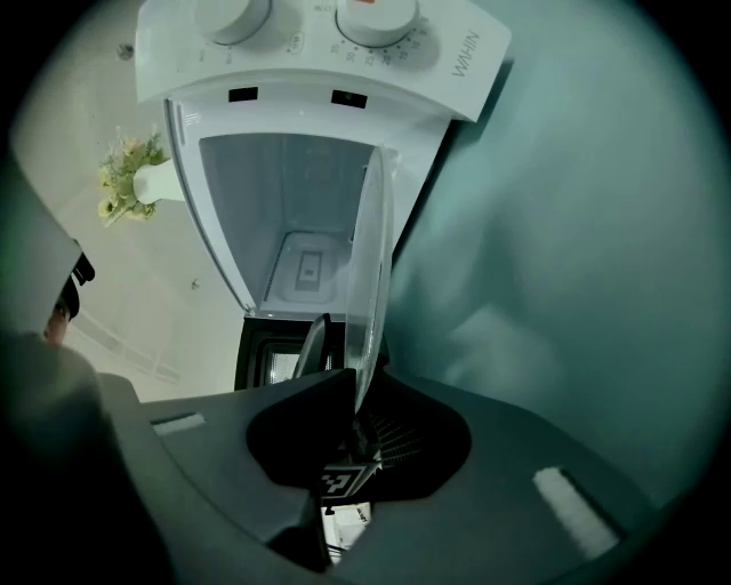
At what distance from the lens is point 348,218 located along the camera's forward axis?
1.426 feet

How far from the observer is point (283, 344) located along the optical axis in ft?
0.949

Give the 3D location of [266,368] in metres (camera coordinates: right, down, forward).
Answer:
(-0.175, 0.143, 0.263)

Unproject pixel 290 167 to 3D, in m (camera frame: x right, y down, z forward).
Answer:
(-0.161, -0.256, 0.308)

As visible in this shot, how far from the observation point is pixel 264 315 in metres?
0.295

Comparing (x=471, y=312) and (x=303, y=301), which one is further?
(x=303, y=301)

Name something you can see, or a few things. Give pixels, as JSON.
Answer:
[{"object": "control knobs", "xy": [376, 18]}]

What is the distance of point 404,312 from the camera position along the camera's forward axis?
192 mm

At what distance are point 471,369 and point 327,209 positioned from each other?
1.417ft

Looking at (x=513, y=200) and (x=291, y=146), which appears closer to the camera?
(x=513, y=200)

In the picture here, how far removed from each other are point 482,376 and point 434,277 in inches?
3.34

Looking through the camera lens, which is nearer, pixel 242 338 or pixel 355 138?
pixel 355 138

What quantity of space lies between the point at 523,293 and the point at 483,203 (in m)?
0.060

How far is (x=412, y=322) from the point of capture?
17.5 cm

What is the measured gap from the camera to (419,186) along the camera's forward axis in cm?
13.9

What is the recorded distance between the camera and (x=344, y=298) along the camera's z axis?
0.346m

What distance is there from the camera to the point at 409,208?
0.158m

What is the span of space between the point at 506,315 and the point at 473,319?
24 millimetres
